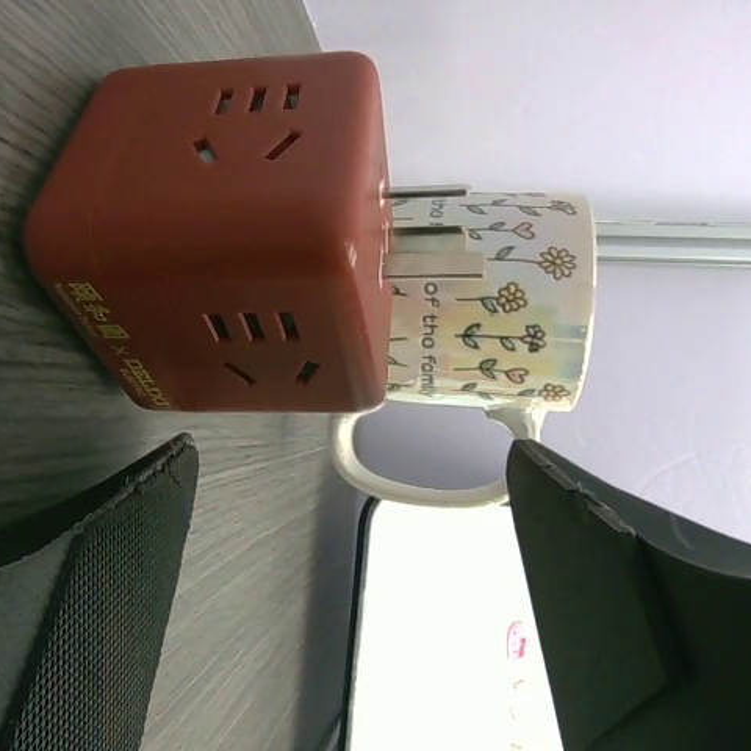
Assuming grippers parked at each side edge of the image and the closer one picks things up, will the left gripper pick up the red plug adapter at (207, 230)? Yes.
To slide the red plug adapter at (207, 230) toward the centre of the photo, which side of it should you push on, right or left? Left.
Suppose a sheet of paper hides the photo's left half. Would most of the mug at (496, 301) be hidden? No.
